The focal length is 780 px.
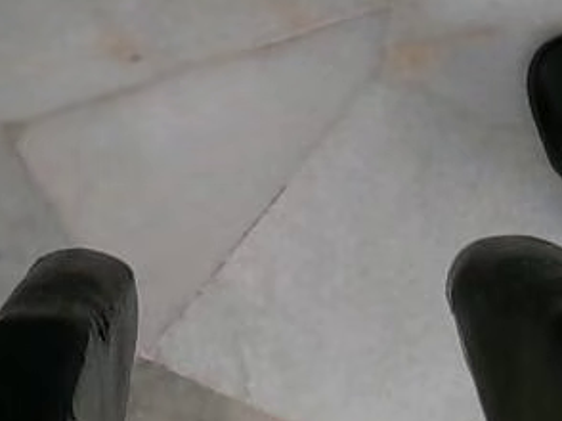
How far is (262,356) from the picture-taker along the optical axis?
0.700m

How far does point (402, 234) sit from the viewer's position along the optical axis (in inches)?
25.73

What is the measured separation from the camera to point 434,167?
638 mm

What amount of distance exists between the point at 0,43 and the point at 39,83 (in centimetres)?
4.7

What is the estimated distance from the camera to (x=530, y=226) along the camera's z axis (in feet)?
2.101

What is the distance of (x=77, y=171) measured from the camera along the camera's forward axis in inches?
26.93

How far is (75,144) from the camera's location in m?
0.678

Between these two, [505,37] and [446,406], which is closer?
[505,37]

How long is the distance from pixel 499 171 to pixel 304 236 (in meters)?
0.167

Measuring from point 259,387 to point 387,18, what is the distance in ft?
1.118

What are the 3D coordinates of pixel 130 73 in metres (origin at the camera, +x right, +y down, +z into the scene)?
(-0.126, -0.114, 0.653)

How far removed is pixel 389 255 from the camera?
66.0cm

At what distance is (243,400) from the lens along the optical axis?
0.716 meters

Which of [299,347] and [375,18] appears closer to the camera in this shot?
[375,18]

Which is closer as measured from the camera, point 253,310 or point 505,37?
point 505,37

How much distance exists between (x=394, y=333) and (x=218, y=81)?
0.262 m

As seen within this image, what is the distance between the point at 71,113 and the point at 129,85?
5.9 centimetres

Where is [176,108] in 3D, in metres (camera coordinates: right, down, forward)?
(-0.088, -0.086, 0.655)

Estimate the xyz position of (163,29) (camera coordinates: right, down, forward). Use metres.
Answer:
(-0.097, -0.148, 0.640)

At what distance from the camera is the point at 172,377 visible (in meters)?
0.722

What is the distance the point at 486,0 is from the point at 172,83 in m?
0.256
